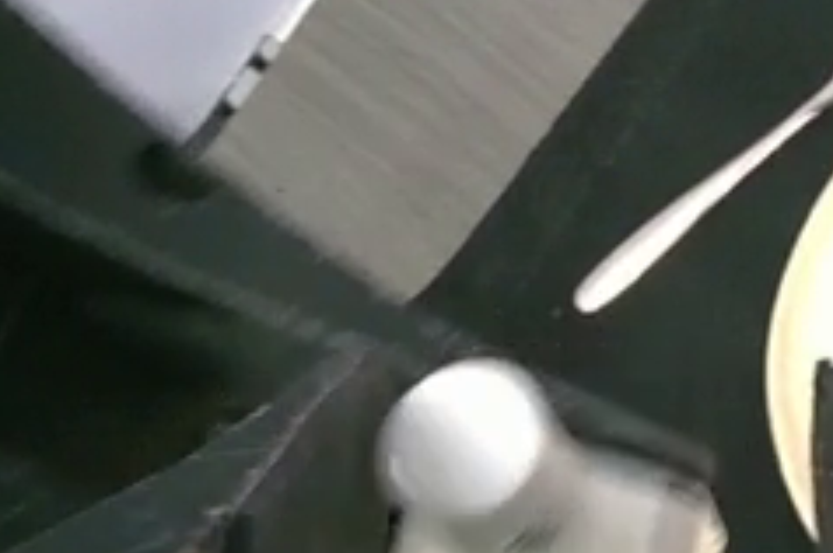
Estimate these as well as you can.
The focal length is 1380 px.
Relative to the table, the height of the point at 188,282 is 33.6 cm.
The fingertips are 31.6 cm off the table.
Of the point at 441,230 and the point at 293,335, the point at 293,335 is higher.
